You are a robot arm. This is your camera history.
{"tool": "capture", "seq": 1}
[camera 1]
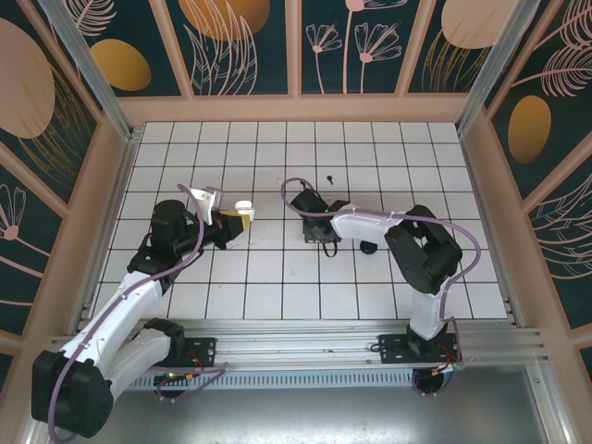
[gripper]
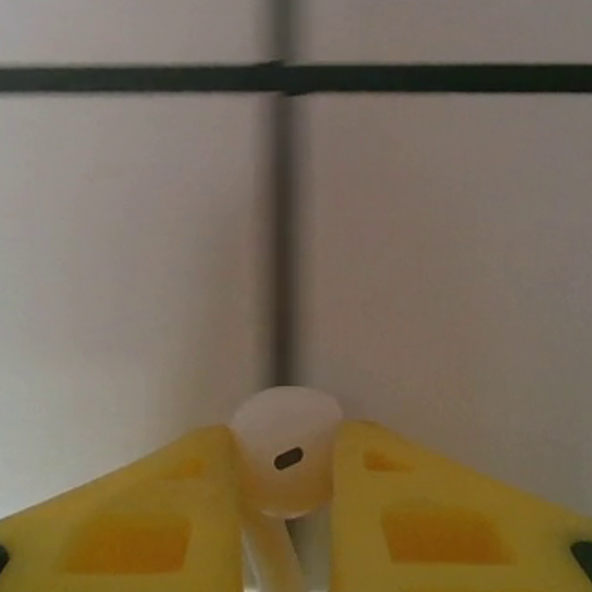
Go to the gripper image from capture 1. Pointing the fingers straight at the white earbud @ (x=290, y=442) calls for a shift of 0.001 m right and 0.003 m up.
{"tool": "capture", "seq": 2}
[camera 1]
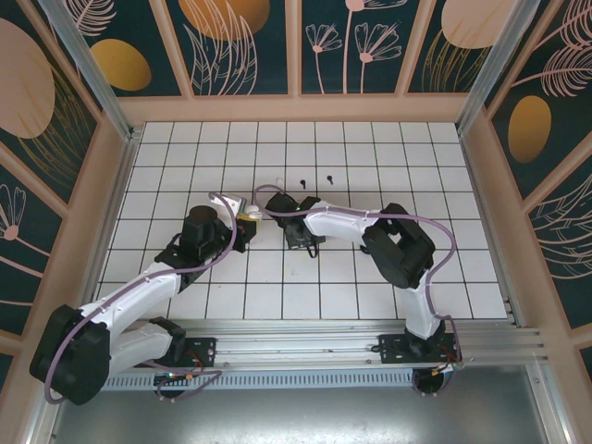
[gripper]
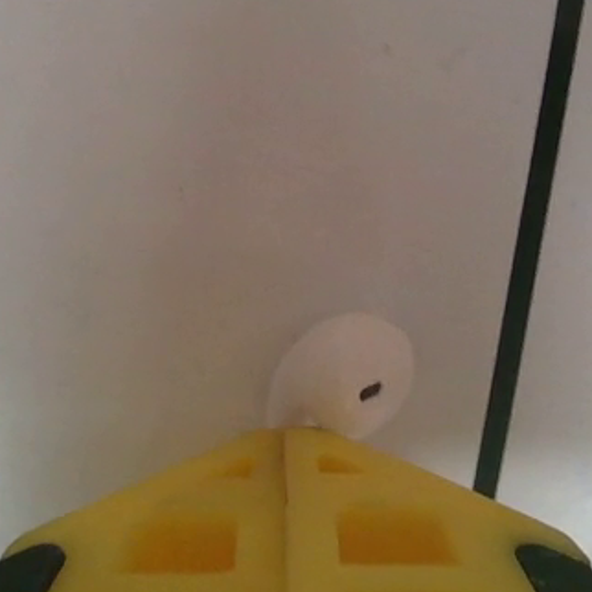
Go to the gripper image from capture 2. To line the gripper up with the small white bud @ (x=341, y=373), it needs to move 0.008 m right.
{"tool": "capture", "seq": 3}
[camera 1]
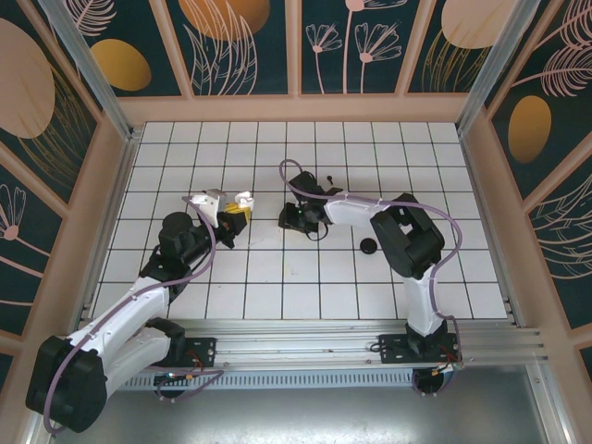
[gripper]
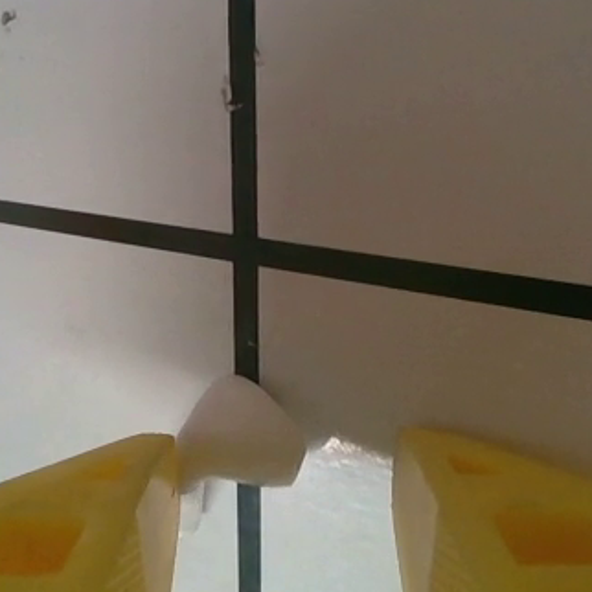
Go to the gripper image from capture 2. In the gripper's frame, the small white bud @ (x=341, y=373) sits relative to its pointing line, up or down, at 0.007 m up.
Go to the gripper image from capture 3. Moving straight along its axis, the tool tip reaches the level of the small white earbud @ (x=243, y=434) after 0.007 m.
